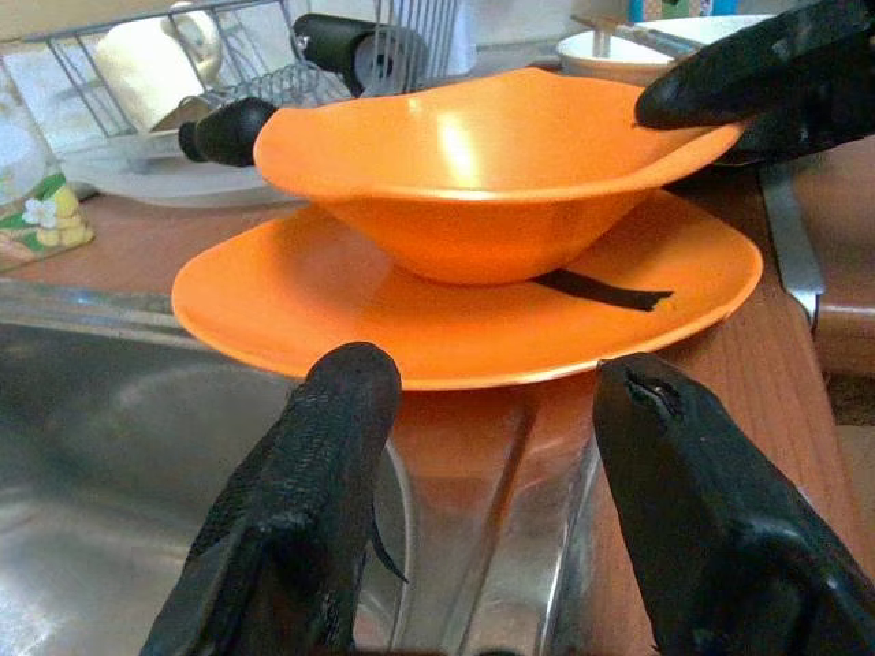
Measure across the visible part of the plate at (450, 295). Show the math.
Physical span ≈ 20.0 cm
Endpoints: (171, 307), (757, 282)
Apparent span = √((757 − 171)² + (307 − 282)²) = 587 px
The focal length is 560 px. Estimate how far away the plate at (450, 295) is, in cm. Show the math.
Distance from the camera = focal length × physical span ÷ apparent span = 560 × 20.0 ÷ 587 = 19.1 cm
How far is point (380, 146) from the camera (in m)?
0.28
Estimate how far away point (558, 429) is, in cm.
16.9
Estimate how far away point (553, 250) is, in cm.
19.2
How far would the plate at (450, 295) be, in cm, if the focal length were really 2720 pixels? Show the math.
Distance from the camera = focal length × physical span ÷ apparent span = 2720 × 20.0 ÷ 587 = 92.7 cm
